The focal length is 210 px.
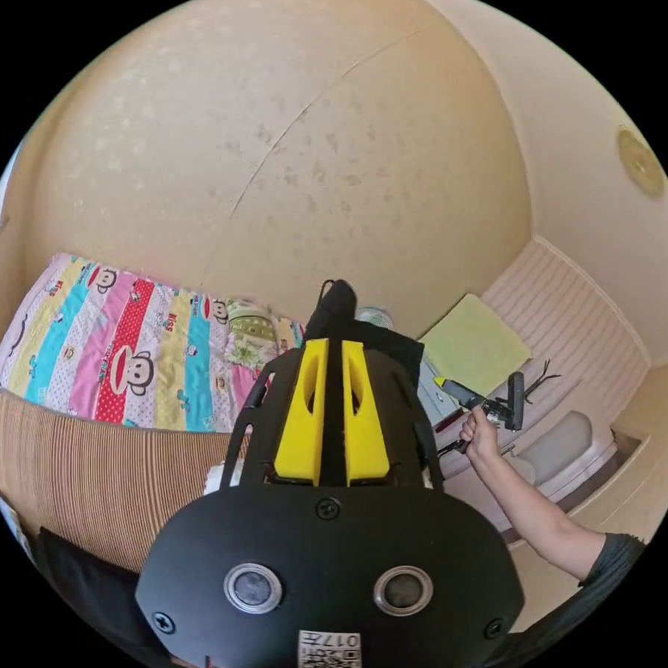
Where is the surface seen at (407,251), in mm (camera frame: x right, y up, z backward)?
(493, 560, -1301)

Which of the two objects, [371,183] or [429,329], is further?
[429,329]

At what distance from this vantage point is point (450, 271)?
5.124 feet

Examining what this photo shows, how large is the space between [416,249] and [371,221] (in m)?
0.420

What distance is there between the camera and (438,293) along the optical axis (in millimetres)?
1715

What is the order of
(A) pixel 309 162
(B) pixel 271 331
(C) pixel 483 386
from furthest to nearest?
(C) pixel 483 386 → (B) pixel 271 331 → (A) pixel 309 162

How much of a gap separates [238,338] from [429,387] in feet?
5.829

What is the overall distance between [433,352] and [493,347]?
62.5 centimetres

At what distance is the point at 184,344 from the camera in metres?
0.768

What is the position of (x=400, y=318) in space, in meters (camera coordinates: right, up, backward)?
(0.581, 0.143, -1.776)

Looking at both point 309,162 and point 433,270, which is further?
point 433,270

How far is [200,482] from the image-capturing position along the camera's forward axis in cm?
46.6

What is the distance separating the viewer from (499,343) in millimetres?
1591

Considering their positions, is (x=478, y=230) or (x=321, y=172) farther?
(x=478, y=230)

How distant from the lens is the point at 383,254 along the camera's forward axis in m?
1.262

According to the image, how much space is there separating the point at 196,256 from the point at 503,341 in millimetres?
2417

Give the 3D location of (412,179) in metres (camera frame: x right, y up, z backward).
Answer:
(0.439, 0.879, -0.951)

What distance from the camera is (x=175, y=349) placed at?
0.727 meters

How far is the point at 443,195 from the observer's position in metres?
1.064

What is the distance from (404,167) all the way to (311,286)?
890mm

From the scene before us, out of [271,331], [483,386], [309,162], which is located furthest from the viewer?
[483,386]

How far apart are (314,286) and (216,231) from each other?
64.2 centimetres

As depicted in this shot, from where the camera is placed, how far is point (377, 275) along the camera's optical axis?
137.3cm
